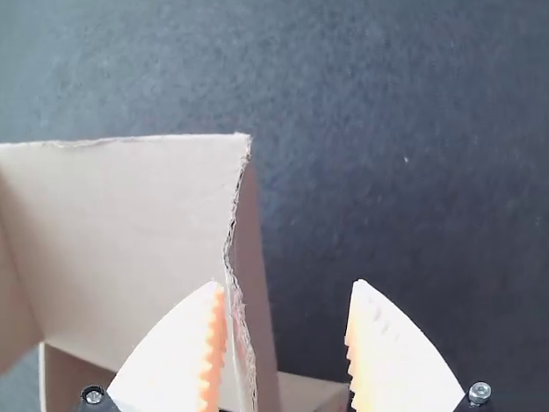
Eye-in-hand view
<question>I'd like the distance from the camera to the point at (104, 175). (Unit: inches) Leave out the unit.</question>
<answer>7.6</answer>
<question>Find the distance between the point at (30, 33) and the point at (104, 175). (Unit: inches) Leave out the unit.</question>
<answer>15.9</answer>
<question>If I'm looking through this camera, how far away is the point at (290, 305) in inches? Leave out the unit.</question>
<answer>11.5</answer>
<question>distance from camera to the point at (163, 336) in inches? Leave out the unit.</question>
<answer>4.9</answer>
